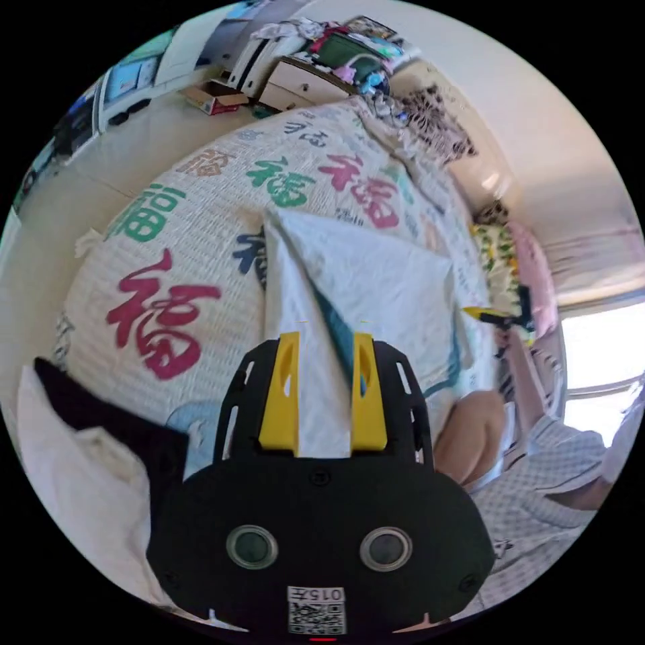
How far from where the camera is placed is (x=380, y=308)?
34.3 centimetres

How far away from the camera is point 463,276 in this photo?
704 mm

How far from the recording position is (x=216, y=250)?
0.705ft

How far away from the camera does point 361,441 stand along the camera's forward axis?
0.061 metres

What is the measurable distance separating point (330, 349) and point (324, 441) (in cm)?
13.9

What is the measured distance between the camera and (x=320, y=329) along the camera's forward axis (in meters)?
0.270

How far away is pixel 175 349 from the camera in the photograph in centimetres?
17.5

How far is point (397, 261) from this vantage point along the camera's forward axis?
1.327 ft

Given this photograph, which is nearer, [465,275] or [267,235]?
[267,235]

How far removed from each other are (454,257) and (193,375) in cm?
95.1

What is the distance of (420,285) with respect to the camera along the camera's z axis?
0.445 m

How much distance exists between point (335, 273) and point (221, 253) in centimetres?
17.3

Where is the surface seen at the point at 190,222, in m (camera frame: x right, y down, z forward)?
(-0.186, -0.146, 0.197)

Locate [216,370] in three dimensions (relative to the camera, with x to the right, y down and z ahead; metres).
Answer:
(-0.128, 0.050, 0.199)

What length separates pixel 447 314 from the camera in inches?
20.14

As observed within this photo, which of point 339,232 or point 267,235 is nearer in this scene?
point 267,235

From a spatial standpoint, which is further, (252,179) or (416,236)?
(416,236)

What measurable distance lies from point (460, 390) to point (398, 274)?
453 millimetres

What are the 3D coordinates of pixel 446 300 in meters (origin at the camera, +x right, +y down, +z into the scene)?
(0.391, -0.088, 0.527)

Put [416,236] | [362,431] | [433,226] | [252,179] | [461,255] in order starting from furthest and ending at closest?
[461,255], [433,226], [416,236], [252,179], [362,431]

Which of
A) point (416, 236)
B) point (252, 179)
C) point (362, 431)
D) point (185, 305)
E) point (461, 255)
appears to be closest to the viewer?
point (362, 431)

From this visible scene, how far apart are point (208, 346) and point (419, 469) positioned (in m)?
0.228

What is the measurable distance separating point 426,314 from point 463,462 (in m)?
0.412
